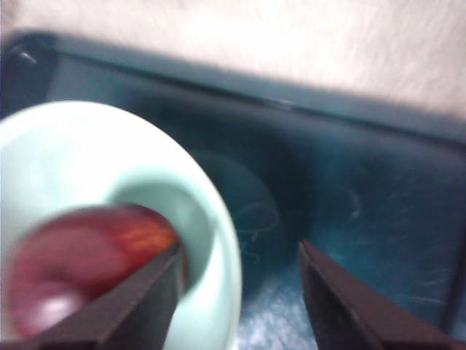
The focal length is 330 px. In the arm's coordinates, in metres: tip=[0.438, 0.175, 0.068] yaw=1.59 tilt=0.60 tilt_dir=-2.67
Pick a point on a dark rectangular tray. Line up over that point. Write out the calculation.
Dark rectangular tray: pixel (362, 185)
Where the gripper would land: (258, 248)
Gap right in the picture ≈ 0.047 m
Gap up in the picture ≈ 0.028 m
Picture right, in the arm's axes = (cos(yaw), sin(yaw)) = (cos(1.59), sin(1.59)) = (-0.019, 1.000)
Picture up, in the arm's axes = (-sin(yaw), cos(yaw)) = (-1.000, -0.019)
Move = gap right × picture right + gap up × picture up = 0.047 × (-0.019, 1.000) + 0.028 × (-1.000, -0.019) = (-0.029, 0.046) m
Goal = tip + move = (0.438, 0.175) + (-0.029, 0.046) = (0.409, 0.221) m
Distance to move = √((-0.029)² + 0.046²) = 0.054 m
Lined up already (within 0.02 m)? 0.054 ≥ 0.02, so no
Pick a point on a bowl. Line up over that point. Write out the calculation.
Bowl: pixel (73, 153)
Where the gripper would land: (258, 248)
Gap right in the picture ≈ -0.071 m
Gap up in the picture ≈ 0.040 m
Picture right, in the arm's axes = (cos(yaw), sin(yaw)) = (cos(1.59), sin(1.59)) = (-0.019, 1.000)
Picture up, in the arm's axes = (-sin(yaw), cos(yaw)) = (-1.000, -0.019)
Move = gap right × picture right + gap up × picture up = -0.071 × (-0.019, 1.000) + 0.040 × (-1.000, -0.019) = (-0.039, -0.072) m
Goal = tip + move = (0.438, 0.175) + (-0.039, -0.072) = (0.399, 0.103) m
Distance to move = √((-0.039)² + (-0.072)²) = 0.082 m
Lined up already (within 0.02 m)? 0.082 ≥ 0.02, so no
